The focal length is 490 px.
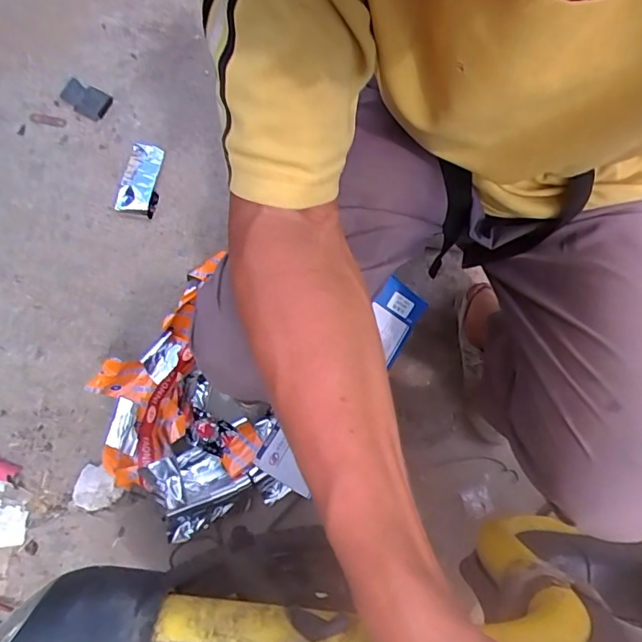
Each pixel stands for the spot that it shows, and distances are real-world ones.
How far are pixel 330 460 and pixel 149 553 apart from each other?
2.158 ft

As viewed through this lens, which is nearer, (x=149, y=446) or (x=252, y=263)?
(x=252, y=263)

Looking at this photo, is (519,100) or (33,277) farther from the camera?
(33,277)

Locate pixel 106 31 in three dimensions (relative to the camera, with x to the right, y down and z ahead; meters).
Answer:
(-0.413, -0.559, 0.951)

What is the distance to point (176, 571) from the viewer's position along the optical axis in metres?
0.70

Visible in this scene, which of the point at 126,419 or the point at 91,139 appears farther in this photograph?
the point at 91,139

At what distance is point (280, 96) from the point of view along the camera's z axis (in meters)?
0.27

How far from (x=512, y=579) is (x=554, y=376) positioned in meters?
0.19

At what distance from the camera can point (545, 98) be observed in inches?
11.90

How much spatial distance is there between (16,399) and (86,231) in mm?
310

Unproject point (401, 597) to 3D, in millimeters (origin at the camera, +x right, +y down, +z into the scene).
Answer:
(34, 118, 210)

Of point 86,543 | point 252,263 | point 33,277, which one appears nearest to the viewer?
point 252,263

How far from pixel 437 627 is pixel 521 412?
362 mm

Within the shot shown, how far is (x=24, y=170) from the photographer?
2.857 ft

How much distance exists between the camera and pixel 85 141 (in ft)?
2.97

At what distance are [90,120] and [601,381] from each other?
0.93 m

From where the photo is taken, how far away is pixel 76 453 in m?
0.80

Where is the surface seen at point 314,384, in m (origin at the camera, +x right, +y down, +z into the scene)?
(-0.003, 0.034, 0.264)

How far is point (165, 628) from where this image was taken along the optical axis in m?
0.26

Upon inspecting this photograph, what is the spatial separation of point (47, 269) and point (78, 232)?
8.6 cm

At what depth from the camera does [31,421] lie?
80.0cm

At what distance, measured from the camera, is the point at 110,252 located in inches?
34.56

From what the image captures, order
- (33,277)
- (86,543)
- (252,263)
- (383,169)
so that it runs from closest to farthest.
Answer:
(252,263), (383,169), (86,543), (33,277)
